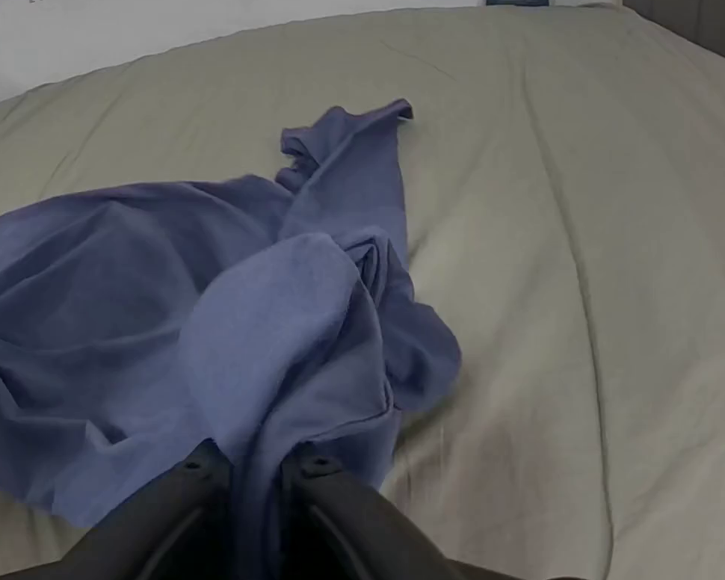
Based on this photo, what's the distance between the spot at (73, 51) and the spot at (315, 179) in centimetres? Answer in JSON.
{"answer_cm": 109.7}

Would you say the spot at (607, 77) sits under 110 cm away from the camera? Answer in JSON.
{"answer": true}

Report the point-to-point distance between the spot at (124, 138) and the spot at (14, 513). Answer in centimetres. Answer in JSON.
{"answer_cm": 52.2}

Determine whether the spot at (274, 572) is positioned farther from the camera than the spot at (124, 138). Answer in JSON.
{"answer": false}

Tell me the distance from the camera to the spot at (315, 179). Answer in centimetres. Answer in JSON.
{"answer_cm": 36.9}

